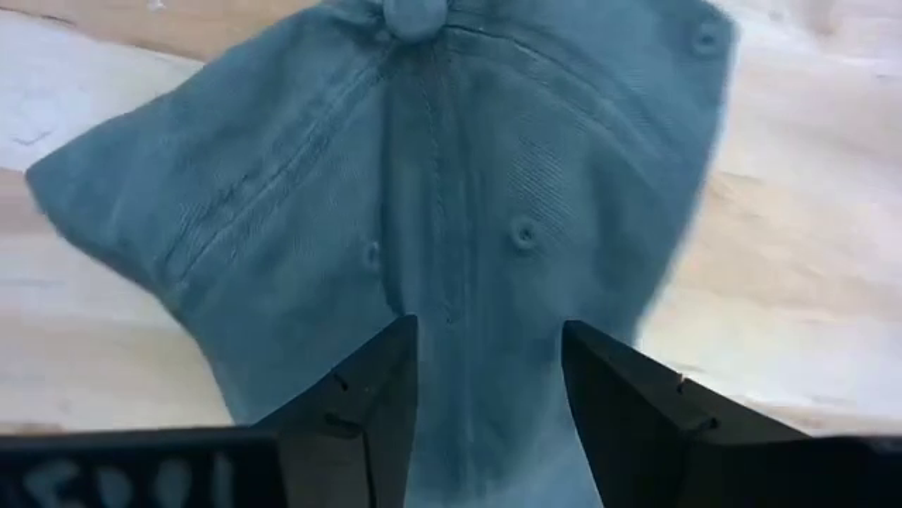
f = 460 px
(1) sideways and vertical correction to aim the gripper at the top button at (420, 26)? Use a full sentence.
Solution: The end effector points straight at the top button at (420, 26) after shifting 20 mm left and 73 mm up.
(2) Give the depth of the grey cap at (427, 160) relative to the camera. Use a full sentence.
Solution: As far as I can tell, the grey cap at (427, 160) is 131 mm from the camera.
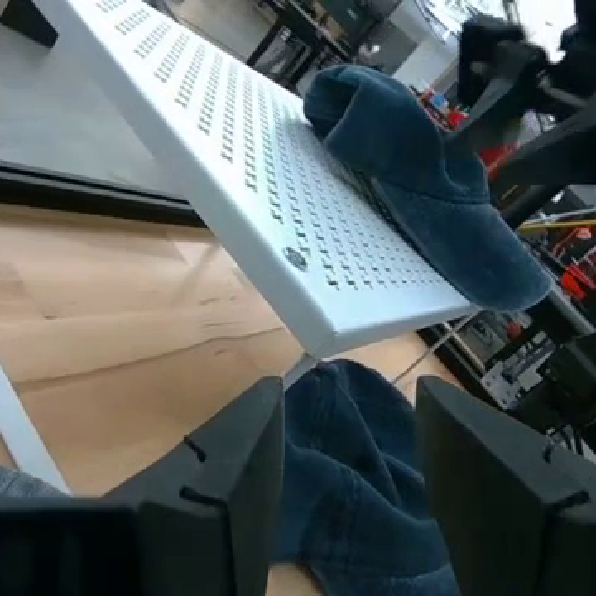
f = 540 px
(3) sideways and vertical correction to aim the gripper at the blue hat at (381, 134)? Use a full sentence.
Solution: The end effector points straight at the blue hat at (381, 134) after shifting 35 mm right and 41 mm up.
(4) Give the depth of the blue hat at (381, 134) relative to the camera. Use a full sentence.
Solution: As far as I can tell, the blue hat at (381, 134) is 314 mm from the camera.
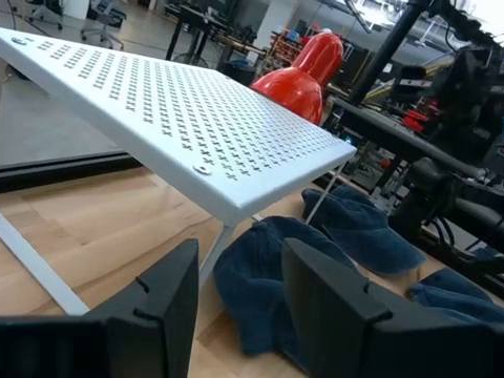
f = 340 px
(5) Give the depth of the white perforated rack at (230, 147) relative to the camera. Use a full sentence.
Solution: As far as I can tell, the white perforated rack at (230, 147) is 220 mm from the camera.
